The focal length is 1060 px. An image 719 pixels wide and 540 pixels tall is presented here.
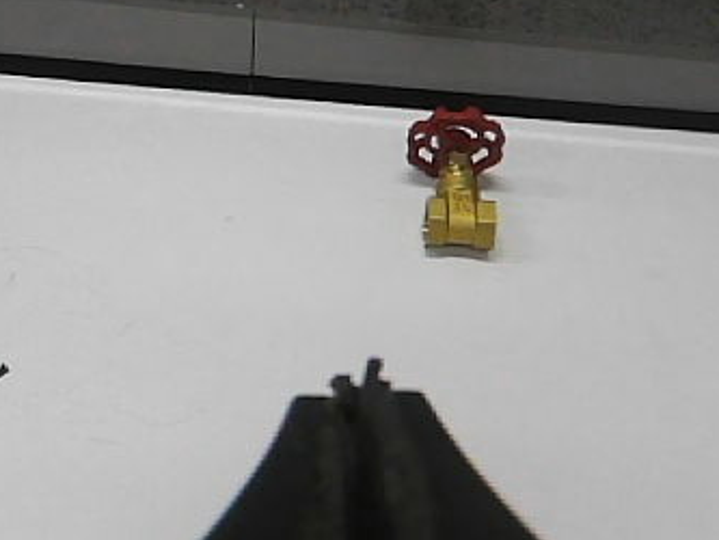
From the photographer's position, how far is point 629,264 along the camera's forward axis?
530mm

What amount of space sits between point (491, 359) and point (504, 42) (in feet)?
0.688

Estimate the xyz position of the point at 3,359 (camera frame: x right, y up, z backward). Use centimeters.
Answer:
(-14.9, -3.7, -44.6)

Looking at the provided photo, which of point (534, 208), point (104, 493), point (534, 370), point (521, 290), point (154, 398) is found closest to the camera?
point (104, 493)

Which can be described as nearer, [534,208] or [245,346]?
[245,346]

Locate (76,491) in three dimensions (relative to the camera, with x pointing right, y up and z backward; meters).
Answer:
(-0.105, -0.082, -0.400)

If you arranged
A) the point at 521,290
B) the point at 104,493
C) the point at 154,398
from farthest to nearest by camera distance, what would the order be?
1. the point at 521,290
2. the point at 154,398
3. the point at 104,493

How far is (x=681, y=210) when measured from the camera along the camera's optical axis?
1.860ft

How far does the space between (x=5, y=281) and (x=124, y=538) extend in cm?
15.2

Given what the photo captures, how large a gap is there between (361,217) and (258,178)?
0.202 feet

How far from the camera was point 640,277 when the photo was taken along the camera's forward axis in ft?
1.719

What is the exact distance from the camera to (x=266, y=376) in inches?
17.81

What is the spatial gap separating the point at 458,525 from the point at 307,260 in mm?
424

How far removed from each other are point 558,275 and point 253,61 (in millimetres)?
220

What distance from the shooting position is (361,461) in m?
0.114

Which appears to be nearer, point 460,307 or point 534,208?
point 460,307

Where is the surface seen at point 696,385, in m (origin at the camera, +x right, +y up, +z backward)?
(0.148, -0.050, -0.471)

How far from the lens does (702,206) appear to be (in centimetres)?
57.2

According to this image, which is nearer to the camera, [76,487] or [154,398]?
[76,487]

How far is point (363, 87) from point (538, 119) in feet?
0.345

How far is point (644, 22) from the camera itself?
582 mm

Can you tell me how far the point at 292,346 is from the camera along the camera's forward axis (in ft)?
1.536

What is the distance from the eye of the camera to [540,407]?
1.487ft
